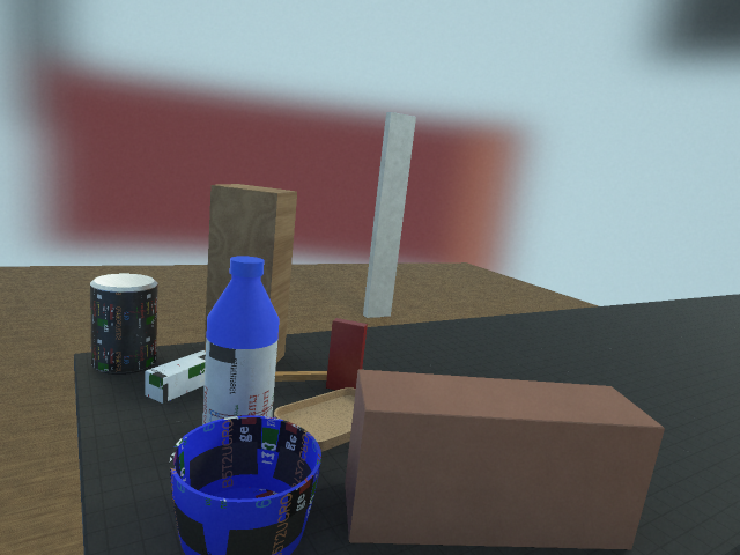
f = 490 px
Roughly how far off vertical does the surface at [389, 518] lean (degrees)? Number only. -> 0
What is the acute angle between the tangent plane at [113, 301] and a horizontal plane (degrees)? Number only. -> 90
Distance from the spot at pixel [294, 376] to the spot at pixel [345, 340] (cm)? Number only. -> 8.8
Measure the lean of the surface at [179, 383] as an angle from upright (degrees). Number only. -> 0
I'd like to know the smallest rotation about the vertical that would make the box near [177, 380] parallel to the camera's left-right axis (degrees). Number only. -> 62
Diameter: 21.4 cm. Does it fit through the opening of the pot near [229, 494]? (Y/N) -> N.
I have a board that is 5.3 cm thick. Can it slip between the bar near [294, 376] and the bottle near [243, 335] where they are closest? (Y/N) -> Y.
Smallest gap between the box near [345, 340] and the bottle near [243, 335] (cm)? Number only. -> 12.2
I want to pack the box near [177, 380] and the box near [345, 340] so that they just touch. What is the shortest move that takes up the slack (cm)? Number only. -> 13.3
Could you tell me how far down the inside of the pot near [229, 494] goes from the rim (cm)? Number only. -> 6.1
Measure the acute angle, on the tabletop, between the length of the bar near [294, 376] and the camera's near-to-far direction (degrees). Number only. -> 72
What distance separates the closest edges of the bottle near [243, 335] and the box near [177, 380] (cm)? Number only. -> 7.8
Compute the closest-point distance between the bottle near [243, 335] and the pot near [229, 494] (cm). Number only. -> 3.3
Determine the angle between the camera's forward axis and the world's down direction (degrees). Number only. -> 77
